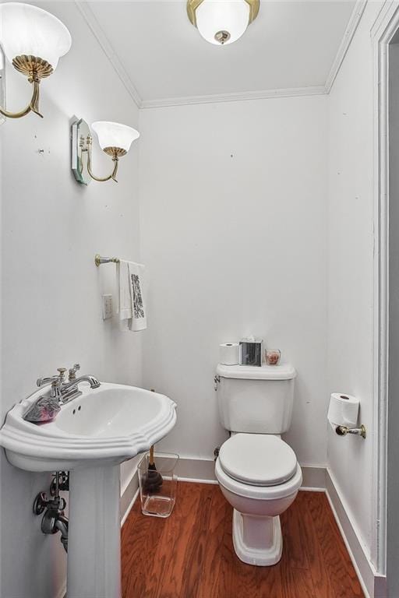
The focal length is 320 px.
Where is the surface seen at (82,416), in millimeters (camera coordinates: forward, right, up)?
(1126, -411, -417)

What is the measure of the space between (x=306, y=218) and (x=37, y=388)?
5.34 feet

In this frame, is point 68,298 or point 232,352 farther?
point 232,352

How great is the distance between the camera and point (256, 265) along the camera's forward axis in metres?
1.93

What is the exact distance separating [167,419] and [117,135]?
1.13 metres

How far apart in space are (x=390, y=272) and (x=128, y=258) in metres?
1.29

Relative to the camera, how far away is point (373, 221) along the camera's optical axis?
3.94 feet

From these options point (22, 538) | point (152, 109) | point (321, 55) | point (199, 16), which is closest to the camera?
point (22, 538)

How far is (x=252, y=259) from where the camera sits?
1932 mm

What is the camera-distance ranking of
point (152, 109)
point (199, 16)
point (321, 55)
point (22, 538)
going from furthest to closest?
point (152, 109)
point (321, 55)
point (199, 16)
point (22, 538)

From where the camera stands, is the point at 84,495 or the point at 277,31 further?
the point at 277,31

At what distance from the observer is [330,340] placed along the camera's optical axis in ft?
6.09

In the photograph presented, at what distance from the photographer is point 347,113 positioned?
1523mm

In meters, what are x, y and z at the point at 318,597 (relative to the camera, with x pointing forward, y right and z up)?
(1.25, 0.47, -1.17)

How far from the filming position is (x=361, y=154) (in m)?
1.34

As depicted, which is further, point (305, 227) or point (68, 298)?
point (305, 227)

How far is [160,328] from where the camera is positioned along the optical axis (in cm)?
202

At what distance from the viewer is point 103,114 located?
1523mm

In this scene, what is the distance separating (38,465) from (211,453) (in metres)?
1.35

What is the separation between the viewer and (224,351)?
6.09 feet

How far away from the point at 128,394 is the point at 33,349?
1.34ft

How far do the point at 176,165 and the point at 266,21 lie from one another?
2.72 ft

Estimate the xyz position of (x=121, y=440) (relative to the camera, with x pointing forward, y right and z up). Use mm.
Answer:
(855, -208, -379)
